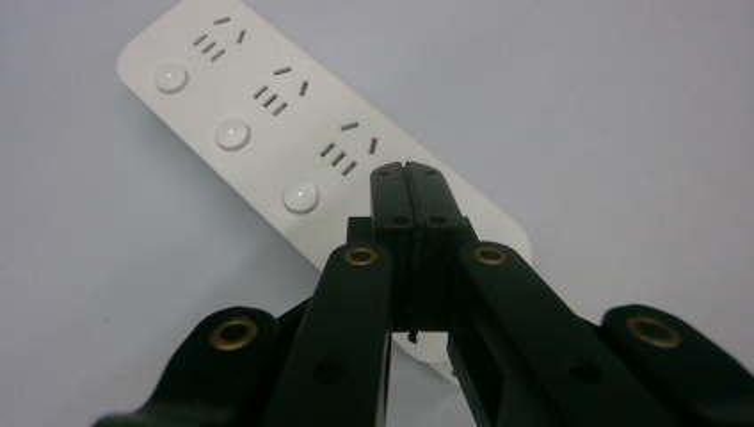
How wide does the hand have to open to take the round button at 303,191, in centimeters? 1.4 cm
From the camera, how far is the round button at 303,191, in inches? 6.3 in
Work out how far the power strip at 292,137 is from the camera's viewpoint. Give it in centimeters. 16.9 cm
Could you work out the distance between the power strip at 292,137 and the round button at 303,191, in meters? 0.026 m
